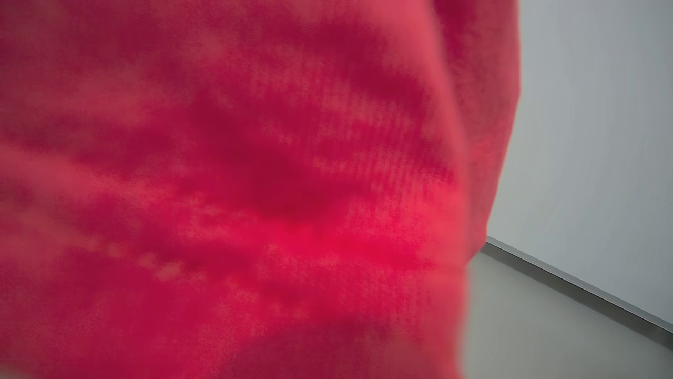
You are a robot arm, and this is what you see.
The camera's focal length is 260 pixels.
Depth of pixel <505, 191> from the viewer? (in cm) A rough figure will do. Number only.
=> 53
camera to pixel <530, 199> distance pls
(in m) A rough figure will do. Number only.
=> 0.51
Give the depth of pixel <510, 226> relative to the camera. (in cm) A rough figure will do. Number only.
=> 56
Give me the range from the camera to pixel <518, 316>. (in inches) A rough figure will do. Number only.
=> 21
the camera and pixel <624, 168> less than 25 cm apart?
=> no
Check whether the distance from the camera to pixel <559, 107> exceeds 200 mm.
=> yes
